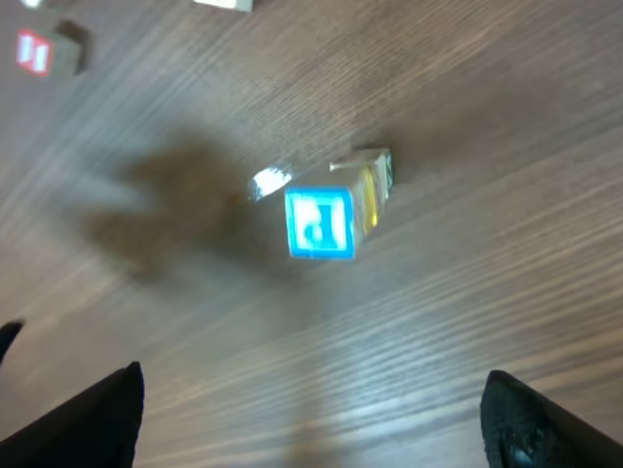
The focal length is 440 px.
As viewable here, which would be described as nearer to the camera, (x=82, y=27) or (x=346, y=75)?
(x=346, y=75)

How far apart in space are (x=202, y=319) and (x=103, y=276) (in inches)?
4.59

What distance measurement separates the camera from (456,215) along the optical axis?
1.056ft

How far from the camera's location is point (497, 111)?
0.952ft

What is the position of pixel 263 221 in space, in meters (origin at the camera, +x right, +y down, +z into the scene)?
(-0.041, -0.010, 0.371)

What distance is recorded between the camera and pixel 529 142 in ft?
0.95

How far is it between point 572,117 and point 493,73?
0.06m

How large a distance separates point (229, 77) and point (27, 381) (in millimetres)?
480

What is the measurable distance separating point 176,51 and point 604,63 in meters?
0.30

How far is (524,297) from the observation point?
1.077 feet

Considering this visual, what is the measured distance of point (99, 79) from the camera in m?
0.37

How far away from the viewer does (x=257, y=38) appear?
0.32 meters

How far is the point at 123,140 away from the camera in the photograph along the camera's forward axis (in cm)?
38.3

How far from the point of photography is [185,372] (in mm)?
460

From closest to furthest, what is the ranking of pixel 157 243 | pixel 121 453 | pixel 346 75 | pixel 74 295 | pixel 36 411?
1. pixel 121 453
2. pixel 346 75
3. pixel 157 243
4. pixel 74 295
5. pixel 36 411

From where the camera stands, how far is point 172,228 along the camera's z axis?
1.314 ft

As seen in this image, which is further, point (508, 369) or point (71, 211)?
point (71, 211)

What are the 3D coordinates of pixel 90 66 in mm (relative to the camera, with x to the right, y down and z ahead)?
(-189, -143, 368)

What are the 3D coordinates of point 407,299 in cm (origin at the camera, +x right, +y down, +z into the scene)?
(7.9, 5.4, 35.7)

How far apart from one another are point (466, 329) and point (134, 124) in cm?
32.8

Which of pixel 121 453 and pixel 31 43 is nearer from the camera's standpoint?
pixel 121 453

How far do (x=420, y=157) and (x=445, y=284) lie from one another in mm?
103

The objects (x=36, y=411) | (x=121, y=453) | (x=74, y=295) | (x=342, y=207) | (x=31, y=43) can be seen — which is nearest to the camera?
(x=121, y=453)
